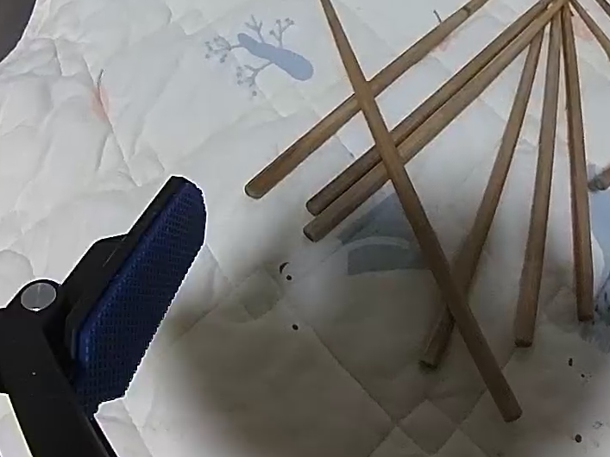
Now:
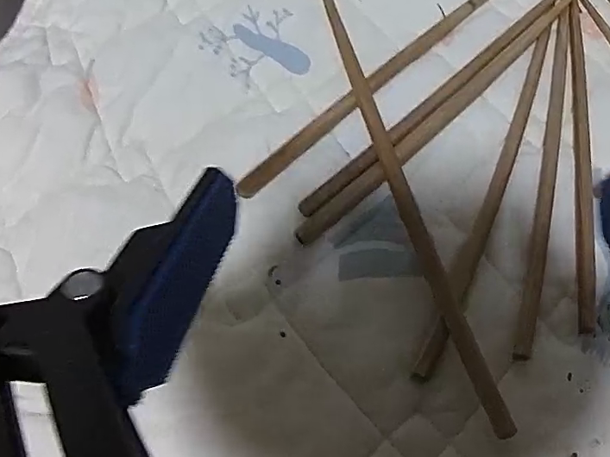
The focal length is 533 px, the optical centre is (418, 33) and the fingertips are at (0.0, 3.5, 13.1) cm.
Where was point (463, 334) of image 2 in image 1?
[468, 324]
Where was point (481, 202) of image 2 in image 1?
[480, 198]
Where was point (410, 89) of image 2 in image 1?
[410, 92]
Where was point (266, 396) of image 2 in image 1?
[276, 388]
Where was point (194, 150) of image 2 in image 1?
[203, 156]
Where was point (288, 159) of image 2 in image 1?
[295, 161]
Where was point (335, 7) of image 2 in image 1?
[335, 15]
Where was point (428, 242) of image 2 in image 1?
[432, 237]
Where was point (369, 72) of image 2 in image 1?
[371, 77]
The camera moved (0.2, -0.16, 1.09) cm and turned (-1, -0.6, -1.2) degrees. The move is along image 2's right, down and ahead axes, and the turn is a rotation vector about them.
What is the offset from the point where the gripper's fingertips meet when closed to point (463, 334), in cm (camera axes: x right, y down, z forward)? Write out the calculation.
Match in image 1: (468, 324)
Lens distortion: too large to triangulate
Depth by eye ≈ 16.7 cm
Right of the camera ≈ 1.6 cm
Down from the camera ≈ 10.7 cm
From the fingertips = (right, down, depth) - fingertips = (1.6, 10.7, 16.7) - (0.0, 3.5, 13.1) = (1.6, 7.2, 3.6) cm
If I closed now, would that point be between the fingertips? no
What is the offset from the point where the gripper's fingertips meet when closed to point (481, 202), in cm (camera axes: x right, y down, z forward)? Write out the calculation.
Match in image 1: (480, 198)
Lens distortion: too large to triangulate
Depth by eye ≈ 21.4 cm
Right of the camera ≈ 2.6 cm
Down from the camera ≈ 7.1 cm
From the fingertips = (right, down, depth) - fingertips = (2.6, 7.1, 21.4) - (0.0, 3.5, 13.1) = (2.6, 3.6, 8.3) cm
If I closed now, would that point be between the fingertips? no
